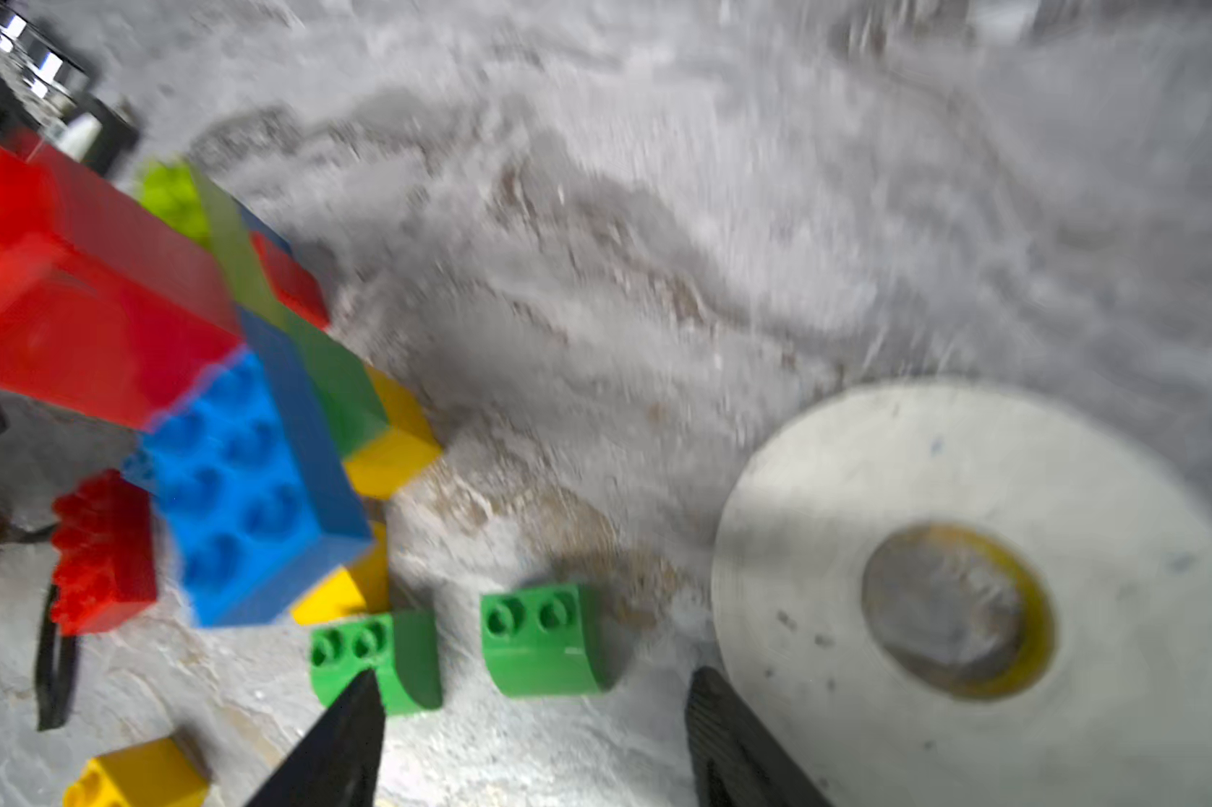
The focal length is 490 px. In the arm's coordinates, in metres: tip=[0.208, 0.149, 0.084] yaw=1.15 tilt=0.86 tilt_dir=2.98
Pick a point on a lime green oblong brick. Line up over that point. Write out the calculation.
Lime green oblong brick: at (542, 642)
Going straight down, the gripper lands at: (592, 675)
Error right in the image ≈ -0.012 m
Error up in the image ≈ 0.008 m
Image right, in the arm's axes = (cos(yaw), sin(yaw)) = (cos(1.15), sin(1.15)) = (0.408, 0.913)
Image up, in the arm's axes = (-sin(yaw), cos(yaw)) = (-0.913, 0.408)
Move = error right · image right + error up · image up = -0.012 · (0.408, 0.913) + 0.008 · (-0.913, 0.408) = (-0.012, -0.008) m
Goal = tip + move = (0.208, 0.149) + (-0.012, -0.008) = (0.196, 0.141) m
Length of the move = √((-0.012)² + (-0.008)²) = 0.014 m
Lined up before moving (within 0.02 m)? 0.014 < 0.02, so yes
